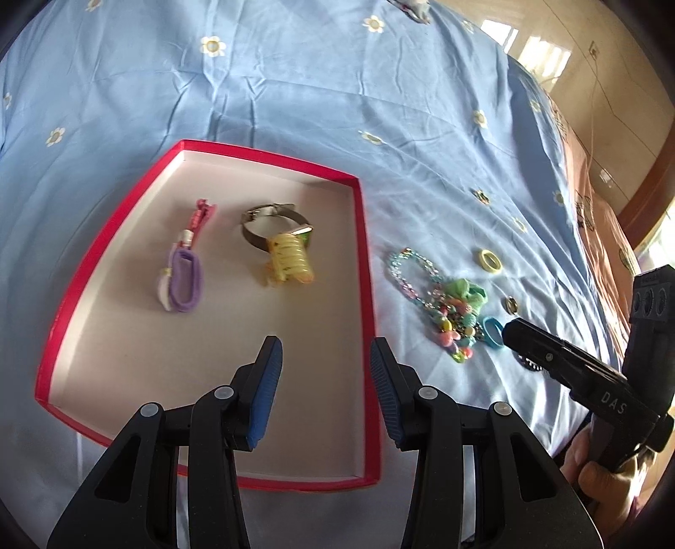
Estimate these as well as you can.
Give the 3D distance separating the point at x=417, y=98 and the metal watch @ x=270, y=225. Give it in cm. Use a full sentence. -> The point at x=417, y=98 and the metal watch @ x=270, y=225 are 44.3 cm apart.
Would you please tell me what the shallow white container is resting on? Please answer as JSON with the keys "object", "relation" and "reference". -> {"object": "shallow white container", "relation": "on", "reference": "blue floral cloth"}
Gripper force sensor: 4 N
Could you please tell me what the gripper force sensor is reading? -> 4 N
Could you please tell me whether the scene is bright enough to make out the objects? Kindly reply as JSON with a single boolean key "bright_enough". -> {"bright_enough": true}
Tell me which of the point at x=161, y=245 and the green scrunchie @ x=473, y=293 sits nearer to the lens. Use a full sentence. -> In the comparison between the point at x=161, y=245 and the green scrunchie @ x=473, y=293, the closer to the camera is the point at x=161, y=245.
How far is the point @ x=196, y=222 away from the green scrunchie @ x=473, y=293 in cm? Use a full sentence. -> Going straight from the point @ x=196, y=222 to the green scrunchie @ x=473, y=293 covers 27.8 cm.
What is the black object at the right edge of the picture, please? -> A handheld device marked "DAS"
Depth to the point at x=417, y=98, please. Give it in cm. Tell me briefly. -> The point at x=417, y=98 sits 41.8 cm from the camera.
